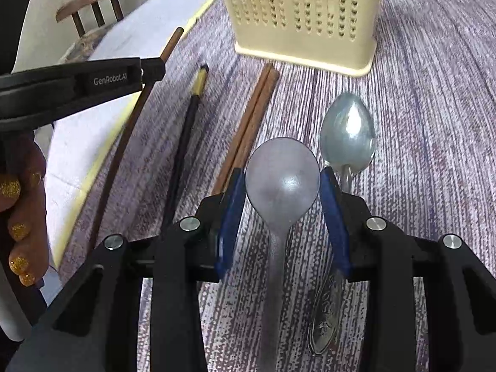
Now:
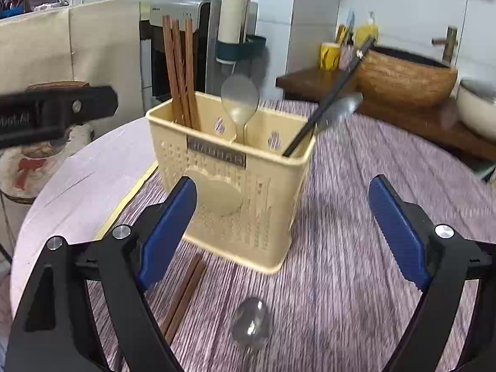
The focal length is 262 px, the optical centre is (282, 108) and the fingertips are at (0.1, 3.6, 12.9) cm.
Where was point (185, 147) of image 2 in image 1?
out of view
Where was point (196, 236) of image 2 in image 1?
[264, 45]
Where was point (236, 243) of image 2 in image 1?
[314, 37]
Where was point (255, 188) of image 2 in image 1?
out of view
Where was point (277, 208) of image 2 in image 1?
out of view
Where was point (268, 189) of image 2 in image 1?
out of view
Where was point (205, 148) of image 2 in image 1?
out of view
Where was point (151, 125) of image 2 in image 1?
out of view
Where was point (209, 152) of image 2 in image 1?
out of view
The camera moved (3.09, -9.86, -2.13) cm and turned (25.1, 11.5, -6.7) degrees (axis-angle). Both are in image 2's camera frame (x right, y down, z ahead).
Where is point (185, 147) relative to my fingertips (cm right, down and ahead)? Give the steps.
Same point in image 1: out of view, so can't triangulate
Estimated depth ≈ 19.6 cm
Right of the camera ≈ -7.7 cm
Down from the camera ≈ 3.1 cm
Offset = (right, down, depth) - fingertips = (-7.7, 3.1, 19.6) - (0.1, 3.6, 12.9) = (-7.8, -0.5, 6.7) cm
Is that point where the fingertips would close? no
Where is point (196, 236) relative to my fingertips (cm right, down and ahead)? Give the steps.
Same point in image 1: (264, 45)
Lens distortion: too large to triangulate
Estimated depth ≈ 24.9 cm
Right of the camera ≈ -9.3 cm
Down from the camera ≈ 14.0 cm
Offset = (right, down, depth) - fingertips = (-9.3, 14.0, 24.9) - (0.1, 3.6, 12.9) = (-9.4, 10.4, 12.0) cm
Is that point where the fingertips would close? no
